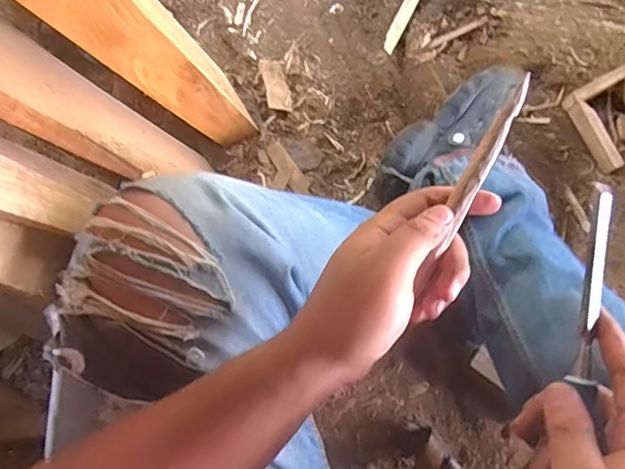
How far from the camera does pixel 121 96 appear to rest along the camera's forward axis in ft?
2.787

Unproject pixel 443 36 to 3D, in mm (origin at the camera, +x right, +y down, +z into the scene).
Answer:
(224, -339, 898)

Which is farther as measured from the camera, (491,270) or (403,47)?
(403,47)

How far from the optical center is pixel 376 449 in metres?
0.721

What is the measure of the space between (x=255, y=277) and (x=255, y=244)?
0.027 metres

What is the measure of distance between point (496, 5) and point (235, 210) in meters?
0.732

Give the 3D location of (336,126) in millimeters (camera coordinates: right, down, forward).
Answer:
(39, -177, 863)

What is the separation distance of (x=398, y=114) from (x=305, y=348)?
2.103 ft

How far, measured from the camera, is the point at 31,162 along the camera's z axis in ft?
1.369

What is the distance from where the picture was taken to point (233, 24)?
0.897 metres

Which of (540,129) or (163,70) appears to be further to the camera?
(540,129)

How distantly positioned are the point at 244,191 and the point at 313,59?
491 mm

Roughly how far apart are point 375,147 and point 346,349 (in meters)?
0.597

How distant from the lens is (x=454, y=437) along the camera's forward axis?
0.733 meters

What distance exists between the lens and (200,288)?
396mm

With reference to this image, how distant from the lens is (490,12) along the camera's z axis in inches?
35.98

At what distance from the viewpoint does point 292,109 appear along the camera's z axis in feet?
2.828

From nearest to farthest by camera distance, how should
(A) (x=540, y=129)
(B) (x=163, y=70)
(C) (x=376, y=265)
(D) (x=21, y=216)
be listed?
1. (C) (x=376, y=265)
2. (D) (x=21, y=216)
3. (B) (x=163, y=70)
4. (A) (x=540, y=129)

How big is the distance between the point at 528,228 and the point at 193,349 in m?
0.418

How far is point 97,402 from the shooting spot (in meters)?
0.387

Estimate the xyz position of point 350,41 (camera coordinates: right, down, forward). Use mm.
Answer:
(66, -331, 904)

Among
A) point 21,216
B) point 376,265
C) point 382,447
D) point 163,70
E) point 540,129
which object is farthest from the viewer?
point 540,129

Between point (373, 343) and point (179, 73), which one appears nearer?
point (373, 343)
